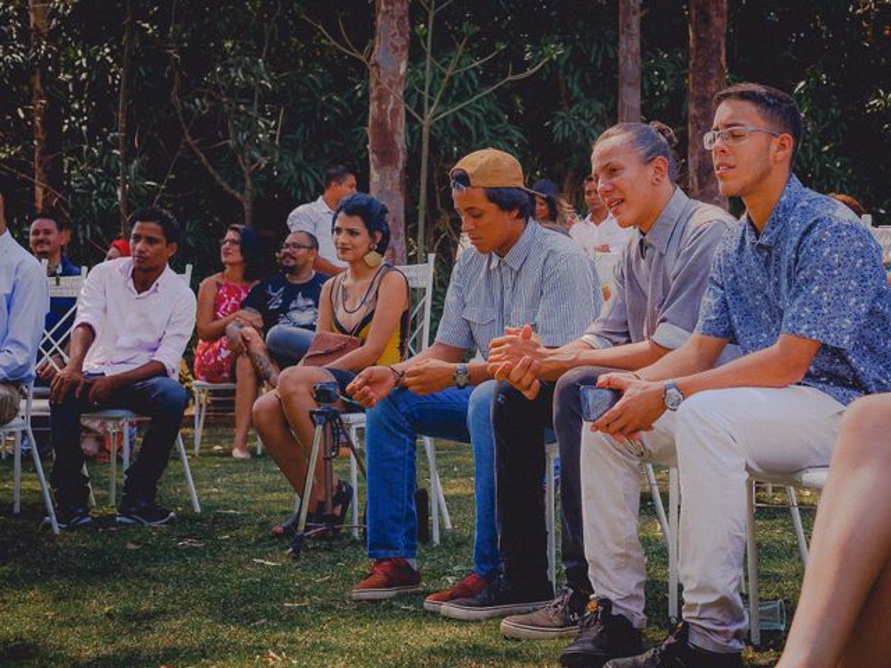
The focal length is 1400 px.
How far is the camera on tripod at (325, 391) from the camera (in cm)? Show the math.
Edge pixels: (313, 394), (340, 395)
Real span ≈ 11.0 cm
Span in the image = sqrt((340 - 313)^2 + (395 - 394)^2) = 27 px
Depth = focal length * real span / span in the image = 1400 * 11.0 / 27 = 570.4 cm
